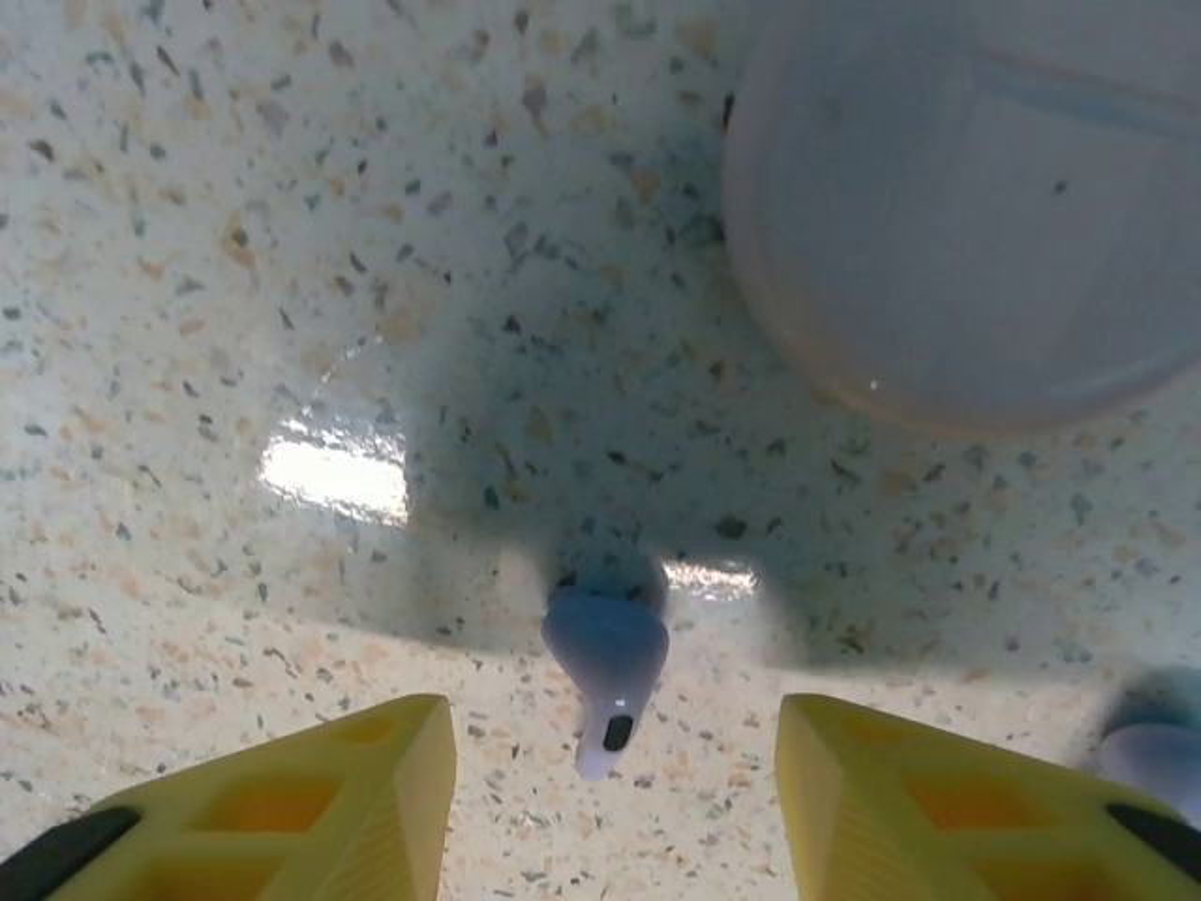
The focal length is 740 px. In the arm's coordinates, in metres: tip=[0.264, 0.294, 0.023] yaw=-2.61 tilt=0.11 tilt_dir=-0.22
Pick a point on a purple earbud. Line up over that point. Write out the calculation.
Purple earbud: pixel (605, 654)
Where the gripper would land: (614, 731)
Error right in the image ~ -0.001 m
Error up in the image ~ 0.011 m
Image right, in the arm's axes = (cos(yaw), sin(yaw)) = (cos(-2.61), sin(-2.61)) = (-0.862, -0.507)
Image up, in the arm's axes = (-sin(yaw), cos(yaw)) = (0.507, -0.862)
Move = error right * image right + error up * image up = -0.001 * (-0.862, -0.507) + 0.011 * (0.507, -0.862) = (0.006, -0.009) m
Target = tip + move = (0.264, 0.294) + (0.006, -0.009) = (0.270, 0.285) m
Distance to move = sqrt(0.006**2 + (-0.009)**2) = 0.011 m
Lined up before moving (within 0.02 m)? 0.011 < 0.02, so yes
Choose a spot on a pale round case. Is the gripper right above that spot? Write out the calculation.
Pale round case: pixel (976, 207)
Where the gripper would land: (614, 731)
Error right in the image ~ 0.030 m
Error up in the image ~ 0.063 m
Image right, in the arm's axes = (cos(yaw), sin(yaw)) = (cos(-2.61), sin(-2.61)) = (-0.862, -0.507)
Image up, in the arm's axes = (-sin(yaw), cos(yaw)) = (0.507, -0.862)
Move = error right * image right + error up * image up = 0.030 * (-0.862, -0.507) + 0.063 * (0.507, -0.862) = (0.006, -0.070) m
Target = tip + move = (0.264, 0.294) + (0.006, -0.070) = (0.270, 0.224) m
Distance to move = sqrt(0.006**2 + (-0.070)**2) = 0.070 m
Lined up (within 0.02 m)? 0.070 >= 0.02, so no
